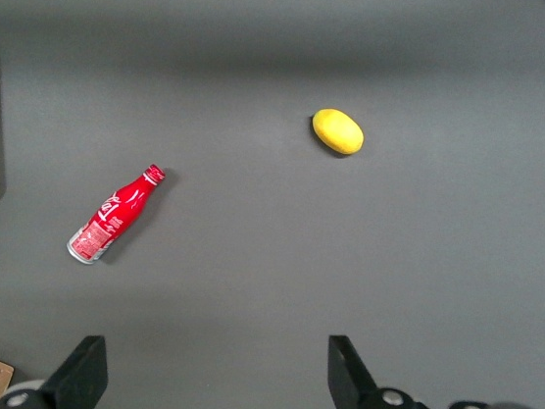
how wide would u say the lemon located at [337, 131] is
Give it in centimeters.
5.0 centimeters

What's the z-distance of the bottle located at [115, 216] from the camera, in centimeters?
54.8 centimeters

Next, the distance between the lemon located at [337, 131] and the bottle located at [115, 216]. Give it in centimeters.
33.2 centimeters

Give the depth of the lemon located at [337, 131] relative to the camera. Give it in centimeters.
53.8 centimeters

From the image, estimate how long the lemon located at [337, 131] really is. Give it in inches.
3.2 inches

